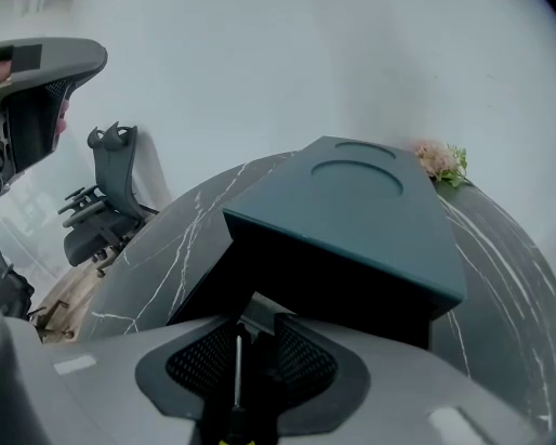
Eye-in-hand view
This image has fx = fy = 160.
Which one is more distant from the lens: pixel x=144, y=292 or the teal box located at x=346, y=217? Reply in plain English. It's pixel x=144, y=292.
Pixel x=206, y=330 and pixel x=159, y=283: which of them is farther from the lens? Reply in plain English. Pixel x=159, y=283, I'd say.
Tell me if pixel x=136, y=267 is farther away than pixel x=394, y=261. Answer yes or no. yes
